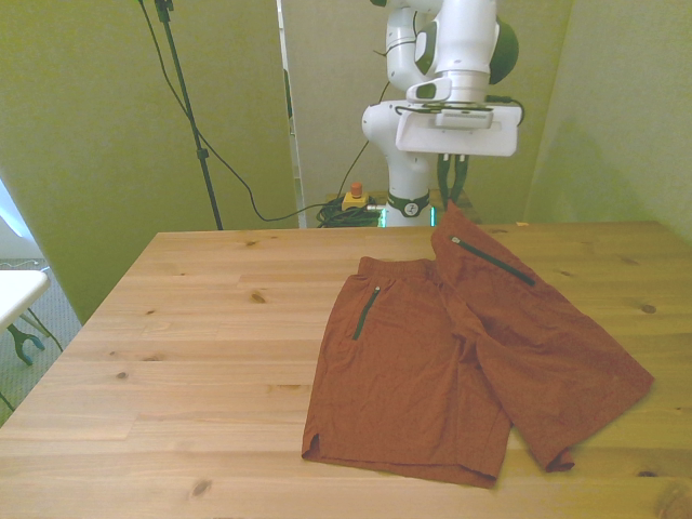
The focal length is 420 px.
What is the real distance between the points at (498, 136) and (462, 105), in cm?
8.0
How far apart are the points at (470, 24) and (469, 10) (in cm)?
1.9
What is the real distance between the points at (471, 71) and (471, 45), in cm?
3.6
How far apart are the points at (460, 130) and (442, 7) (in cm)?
18.3
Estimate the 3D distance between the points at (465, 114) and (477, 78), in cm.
5.4
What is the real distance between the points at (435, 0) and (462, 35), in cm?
27.8
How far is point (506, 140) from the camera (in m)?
0.688
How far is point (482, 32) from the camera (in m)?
0.636
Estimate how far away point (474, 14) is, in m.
0.622
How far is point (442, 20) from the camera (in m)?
0.640
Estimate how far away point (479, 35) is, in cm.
63.3
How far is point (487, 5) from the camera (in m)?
0.628
